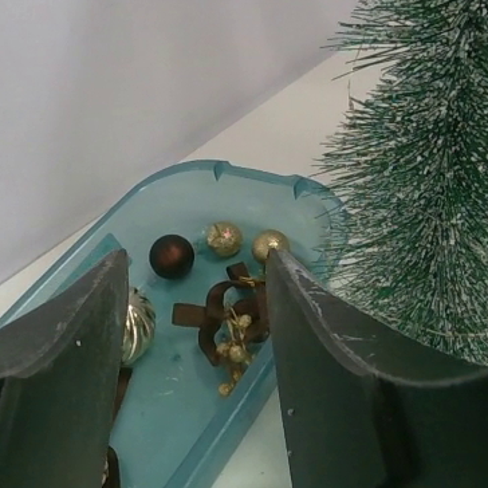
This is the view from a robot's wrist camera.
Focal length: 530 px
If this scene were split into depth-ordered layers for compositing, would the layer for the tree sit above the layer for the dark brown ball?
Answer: yes
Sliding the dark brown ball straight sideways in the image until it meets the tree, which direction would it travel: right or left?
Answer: right
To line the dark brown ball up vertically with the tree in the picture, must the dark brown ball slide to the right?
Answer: yes
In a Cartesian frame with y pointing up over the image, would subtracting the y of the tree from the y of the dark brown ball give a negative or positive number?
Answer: negative
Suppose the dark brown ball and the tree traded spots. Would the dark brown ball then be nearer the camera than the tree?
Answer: yes
